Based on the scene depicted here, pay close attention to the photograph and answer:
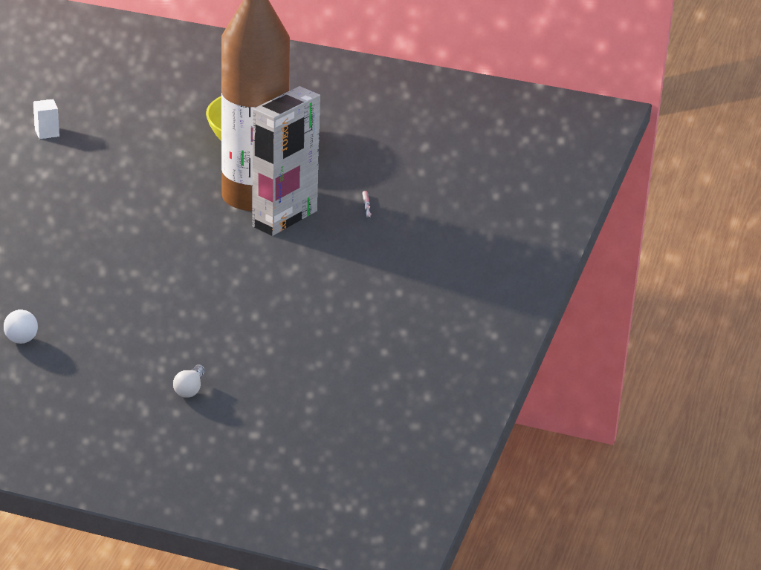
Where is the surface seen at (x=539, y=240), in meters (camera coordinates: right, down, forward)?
(0.208, -0.059, 2.549)

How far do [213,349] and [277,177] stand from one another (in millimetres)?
289

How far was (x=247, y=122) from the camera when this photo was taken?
2.510 meters

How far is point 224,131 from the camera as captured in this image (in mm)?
2545

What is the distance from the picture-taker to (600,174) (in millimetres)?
2706

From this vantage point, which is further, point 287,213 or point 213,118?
point 213,118

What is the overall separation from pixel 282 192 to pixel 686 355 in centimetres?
119.6

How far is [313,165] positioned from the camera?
8.340 feet

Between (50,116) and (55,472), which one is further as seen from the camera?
(50,116)

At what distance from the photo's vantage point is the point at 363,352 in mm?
2312

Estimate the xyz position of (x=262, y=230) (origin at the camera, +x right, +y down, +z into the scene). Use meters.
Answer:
(-0.154, -0.071, 2.536)

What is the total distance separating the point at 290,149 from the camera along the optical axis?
2.487 meters

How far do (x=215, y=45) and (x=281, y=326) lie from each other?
2.577 ft

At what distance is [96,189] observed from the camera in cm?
261.3

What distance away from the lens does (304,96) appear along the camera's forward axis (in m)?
2.488

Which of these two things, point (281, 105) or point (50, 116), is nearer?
point (281, 105)

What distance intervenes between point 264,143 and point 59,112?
1.514ft
